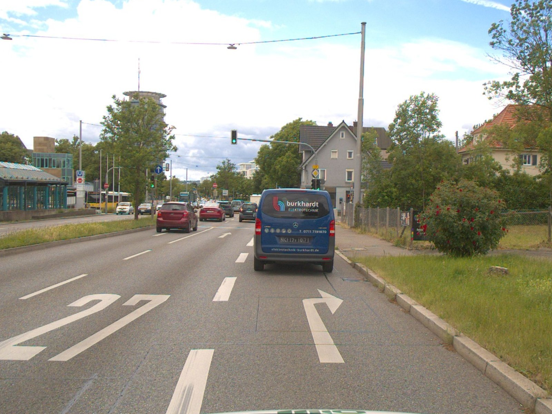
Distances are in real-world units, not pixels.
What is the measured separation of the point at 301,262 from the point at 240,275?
55.2 inches

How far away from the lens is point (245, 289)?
33.5ft

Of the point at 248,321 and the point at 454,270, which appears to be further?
the point at 454,270

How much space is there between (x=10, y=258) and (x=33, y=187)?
37415mm

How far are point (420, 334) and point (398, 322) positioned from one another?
0.68 m

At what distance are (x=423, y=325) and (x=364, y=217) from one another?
2291cm

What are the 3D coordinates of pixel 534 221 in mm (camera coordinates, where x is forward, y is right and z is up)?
(32128, 15082, -821)

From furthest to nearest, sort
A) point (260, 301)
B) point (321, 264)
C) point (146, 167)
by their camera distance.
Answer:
point (146, 167) → point (321, 264) → point (260, 301)

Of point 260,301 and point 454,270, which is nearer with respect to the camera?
point 260,301

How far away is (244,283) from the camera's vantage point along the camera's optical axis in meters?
11.0

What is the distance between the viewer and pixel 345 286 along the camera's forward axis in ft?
35.6

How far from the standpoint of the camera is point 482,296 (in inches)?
297

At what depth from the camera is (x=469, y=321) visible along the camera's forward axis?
264 inches

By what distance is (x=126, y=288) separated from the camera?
10.1 metres

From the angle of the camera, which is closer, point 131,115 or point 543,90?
point 131,115

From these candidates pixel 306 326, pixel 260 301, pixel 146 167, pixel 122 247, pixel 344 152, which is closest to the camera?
pixel 306 326

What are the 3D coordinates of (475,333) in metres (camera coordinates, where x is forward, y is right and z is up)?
(6.24, 2.26, -1.36)

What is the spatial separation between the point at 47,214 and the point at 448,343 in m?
50.9

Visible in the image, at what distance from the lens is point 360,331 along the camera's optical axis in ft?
22.3

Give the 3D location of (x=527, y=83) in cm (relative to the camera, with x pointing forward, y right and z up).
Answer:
(3739, 1712, 803)

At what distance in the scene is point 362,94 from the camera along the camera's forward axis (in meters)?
32.5

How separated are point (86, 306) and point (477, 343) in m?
5.53

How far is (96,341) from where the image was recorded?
20.5 feet
